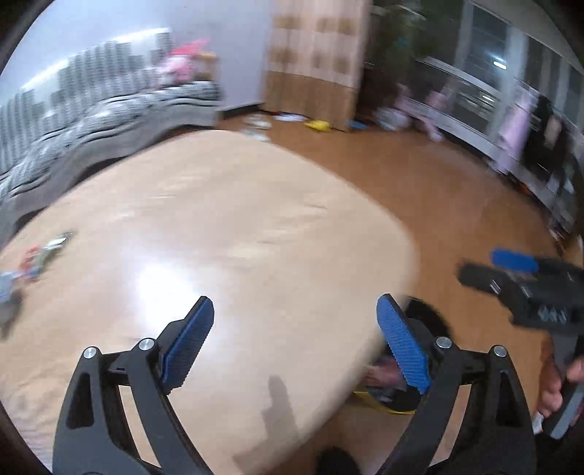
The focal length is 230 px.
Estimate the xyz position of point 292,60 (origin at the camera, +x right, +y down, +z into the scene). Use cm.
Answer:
(-0.3, -154.9, 152.9)

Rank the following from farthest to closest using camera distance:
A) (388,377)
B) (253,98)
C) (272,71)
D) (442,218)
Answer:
(253,98) → (272,71) → (442,218) → (388,377)

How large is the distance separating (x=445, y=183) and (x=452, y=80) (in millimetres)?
1852

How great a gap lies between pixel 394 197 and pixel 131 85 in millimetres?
1648

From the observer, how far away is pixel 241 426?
0.364 ft

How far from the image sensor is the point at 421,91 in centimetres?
198.8

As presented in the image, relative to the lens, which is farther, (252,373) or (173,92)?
(173,92)

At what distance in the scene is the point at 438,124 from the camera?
2.224 metres

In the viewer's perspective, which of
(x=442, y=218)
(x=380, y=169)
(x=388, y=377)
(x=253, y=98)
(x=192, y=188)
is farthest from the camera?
(x=253, y=98)

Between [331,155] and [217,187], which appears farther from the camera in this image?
[331,155]

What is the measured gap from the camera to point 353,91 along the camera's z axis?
147.6 centimetres

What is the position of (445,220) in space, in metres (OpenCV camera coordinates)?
(0.836, -0.090, 1.017)

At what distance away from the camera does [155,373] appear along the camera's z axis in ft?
0.176

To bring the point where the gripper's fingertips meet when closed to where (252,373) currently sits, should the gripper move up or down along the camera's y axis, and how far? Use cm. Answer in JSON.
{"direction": "down", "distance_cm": 6.6}

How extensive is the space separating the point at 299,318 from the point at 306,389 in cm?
6.0

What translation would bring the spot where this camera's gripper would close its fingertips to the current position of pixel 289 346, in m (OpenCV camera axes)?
(-0.002, 0.050, 0.028)

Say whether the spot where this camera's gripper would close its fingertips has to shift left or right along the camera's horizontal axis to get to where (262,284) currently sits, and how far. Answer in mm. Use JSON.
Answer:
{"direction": "left", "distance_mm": 26}

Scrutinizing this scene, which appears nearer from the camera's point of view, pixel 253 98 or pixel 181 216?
pixel 181 216

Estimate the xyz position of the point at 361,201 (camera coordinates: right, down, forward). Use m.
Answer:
(0.095, -0.049, 0.296)

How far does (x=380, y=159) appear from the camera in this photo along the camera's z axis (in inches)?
55.85

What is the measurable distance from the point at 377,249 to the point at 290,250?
0.318 feet

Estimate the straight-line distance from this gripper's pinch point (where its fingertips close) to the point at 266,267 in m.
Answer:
0.083

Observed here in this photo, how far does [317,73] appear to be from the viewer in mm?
1533

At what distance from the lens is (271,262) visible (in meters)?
0.214

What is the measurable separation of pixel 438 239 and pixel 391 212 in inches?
10.65

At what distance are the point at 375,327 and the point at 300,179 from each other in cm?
22.5

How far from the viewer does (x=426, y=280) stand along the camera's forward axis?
740 mm
